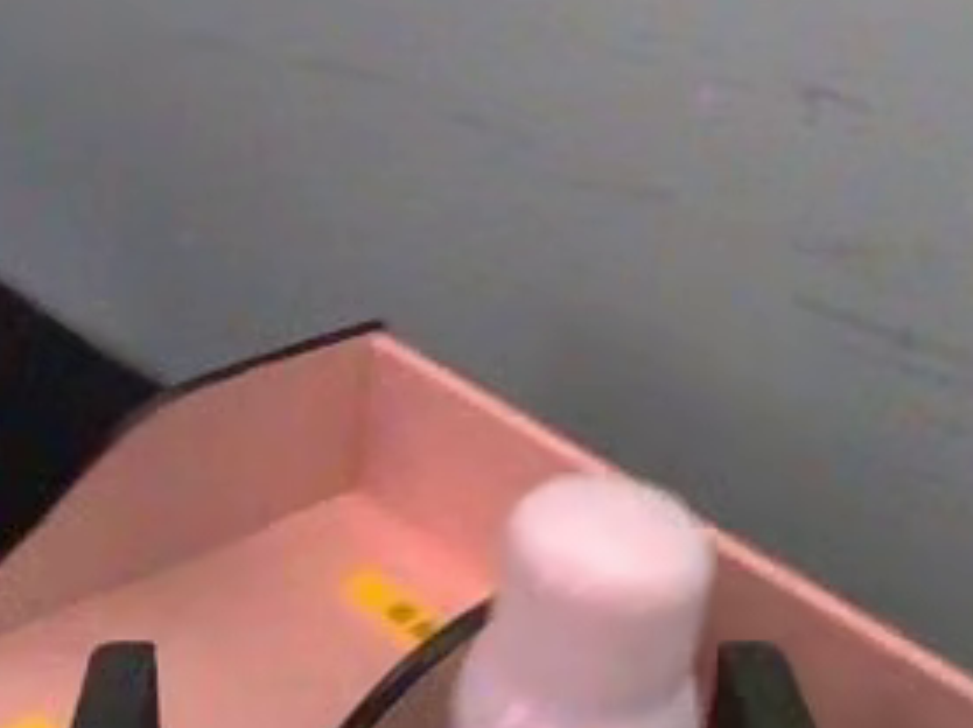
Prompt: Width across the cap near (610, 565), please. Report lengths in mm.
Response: Roughly 34mm.

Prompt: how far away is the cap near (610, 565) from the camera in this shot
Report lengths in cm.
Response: About 22.4cm from the camera.

